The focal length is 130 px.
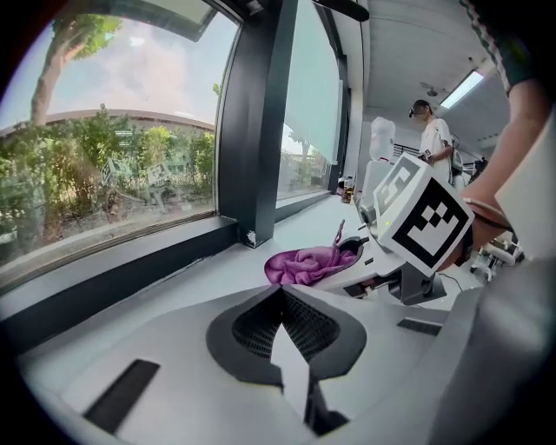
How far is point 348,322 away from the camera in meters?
0.05

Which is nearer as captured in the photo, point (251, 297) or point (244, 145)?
point (251, 297)

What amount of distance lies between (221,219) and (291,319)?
0.25m

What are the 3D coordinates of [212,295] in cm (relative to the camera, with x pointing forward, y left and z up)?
(15.5, 9.3, -10.4)

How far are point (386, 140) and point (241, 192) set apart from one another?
5.229 ft

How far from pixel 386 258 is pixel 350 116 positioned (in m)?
3.04

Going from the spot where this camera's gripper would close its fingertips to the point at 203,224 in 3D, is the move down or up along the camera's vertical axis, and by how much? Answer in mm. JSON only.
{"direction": "up", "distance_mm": 46}

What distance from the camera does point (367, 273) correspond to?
112 millimetres

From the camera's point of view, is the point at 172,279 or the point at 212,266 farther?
the point at 212,266

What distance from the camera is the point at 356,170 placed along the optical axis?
2.19m

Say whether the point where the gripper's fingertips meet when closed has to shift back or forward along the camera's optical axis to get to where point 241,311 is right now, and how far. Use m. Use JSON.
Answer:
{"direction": "back", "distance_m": 0.048}

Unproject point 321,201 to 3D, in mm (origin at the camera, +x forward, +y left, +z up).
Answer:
(995, -330, 156)

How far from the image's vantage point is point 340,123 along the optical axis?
54.70 inches

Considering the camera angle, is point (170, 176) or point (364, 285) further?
point (170, 176)

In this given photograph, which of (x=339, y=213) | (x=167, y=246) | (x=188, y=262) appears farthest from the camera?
(x=339, y=213)

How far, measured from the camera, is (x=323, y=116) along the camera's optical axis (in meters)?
0.86

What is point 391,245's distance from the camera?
0.08 meters

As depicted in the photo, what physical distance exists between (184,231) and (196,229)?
0.02 meters

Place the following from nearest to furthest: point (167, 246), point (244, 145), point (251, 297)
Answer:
point (251, 297) → point (167, 246) → point (244, 145)

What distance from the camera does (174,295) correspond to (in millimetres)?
138

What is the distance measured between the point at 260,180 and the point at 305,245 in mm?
191

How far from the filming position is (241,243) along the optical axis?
0.29m

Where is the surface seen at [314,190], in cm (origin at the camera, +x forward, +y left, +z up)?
(111.4, -30.8, 26.7)

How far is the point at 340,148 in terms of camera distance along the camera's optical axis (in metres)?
1.52

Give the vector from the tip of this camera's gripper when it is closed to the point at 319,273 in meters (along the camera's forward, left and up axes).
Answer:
(0.046, -0.042, -0.013)

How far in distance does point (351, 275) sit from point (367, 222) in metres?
0.07

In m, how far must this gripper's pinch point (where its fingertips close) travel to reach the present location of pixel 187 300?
0.14
